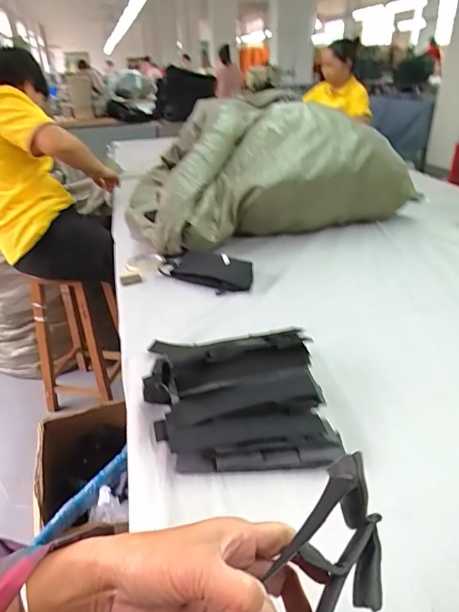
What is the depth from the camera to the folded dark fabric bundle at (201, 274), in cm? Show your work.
Edges: (165, 257), (252, 286)
True size across the line of sight ≈ 20.2 cm
Size in the image = √((252 − 165)² + (286 − 257)²) = 92 px
Focal length ≈ 430 px
Distance from the camera = focal length × true size ÷ size in the image = 430 × 20.2 ÷ 92 = 94.4 cm
